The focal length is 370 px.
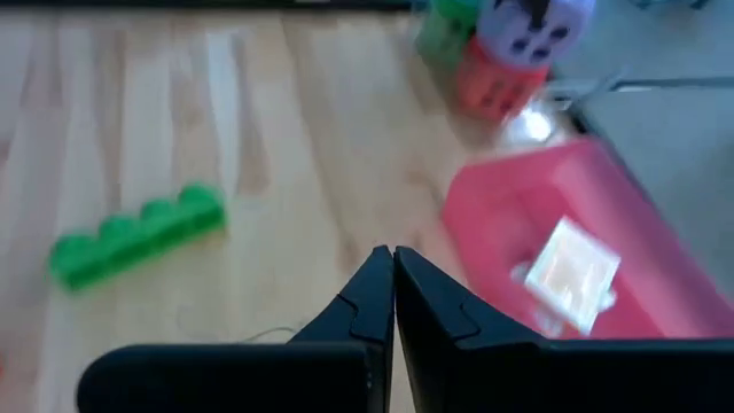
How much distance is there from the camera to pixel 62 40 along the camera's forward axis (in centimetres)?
41.1

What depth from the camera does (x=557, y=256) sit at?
1.119 ft

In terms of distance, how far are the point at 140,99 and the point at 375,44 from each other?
0.301 metres

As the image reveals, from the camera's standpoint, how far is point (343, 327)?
0.206 feet

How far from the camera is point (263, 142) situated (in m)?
0.393

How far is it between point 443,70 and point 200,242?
1.246 feet

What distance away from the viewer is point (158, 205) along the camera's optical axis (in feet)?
1.002

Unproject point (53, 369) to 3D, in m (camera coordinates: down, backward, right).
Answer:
(0.115, -0.258, -0.218)

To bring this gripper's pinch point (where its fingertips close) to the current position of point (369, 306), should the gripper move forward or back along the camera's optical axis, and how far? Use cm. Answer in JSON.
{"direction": "back", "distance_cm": 3.9}

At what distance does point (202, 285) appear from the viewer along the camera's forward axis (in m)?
0.307

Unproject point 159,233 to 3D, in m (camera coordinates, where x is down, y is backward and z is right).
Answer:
(0.022, -0.298, -0.165)

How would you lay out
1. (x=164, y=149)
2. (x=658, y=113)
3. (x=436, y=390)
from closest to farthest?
(x=436, y=390), (x=164, y=149), (x=658, y=113)

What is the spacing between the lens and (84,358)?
0.869 ft

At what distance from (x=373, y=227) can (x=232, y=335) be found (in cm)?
15.7

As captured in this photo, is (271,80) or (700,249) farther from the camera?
(700,249)

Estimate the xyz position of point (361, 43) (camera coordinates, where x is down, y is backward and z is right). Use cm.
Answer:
(-22.2, -51.0, -0.5)

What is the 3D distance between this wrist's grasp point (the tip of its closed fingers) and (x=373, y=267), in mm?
21

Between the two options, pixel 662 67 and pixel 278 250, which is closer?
pixel 278 250

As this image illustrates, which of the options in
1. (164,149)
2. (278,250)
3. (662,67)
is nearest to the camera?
(278,250)

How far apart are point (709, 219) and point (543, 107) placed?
1839 mm

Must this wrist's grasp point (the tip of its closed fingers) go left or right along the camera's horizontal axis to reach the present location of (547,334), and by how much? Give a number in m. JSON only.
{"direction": "right", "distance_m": 0.148}

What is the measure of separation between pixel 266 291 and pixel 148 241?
0.101 m

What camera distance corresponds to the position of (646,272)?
0.378 m

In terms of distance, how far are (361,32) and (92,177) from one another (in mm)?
375

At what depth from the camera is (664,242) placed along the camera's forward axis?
35.6cm

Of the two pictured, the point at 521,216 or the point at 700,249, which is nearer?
the point at 521,216

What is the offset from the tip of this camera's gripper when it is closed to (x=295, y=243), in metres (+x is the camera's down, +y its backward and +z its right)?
(0.016, -0.233, -0.075)
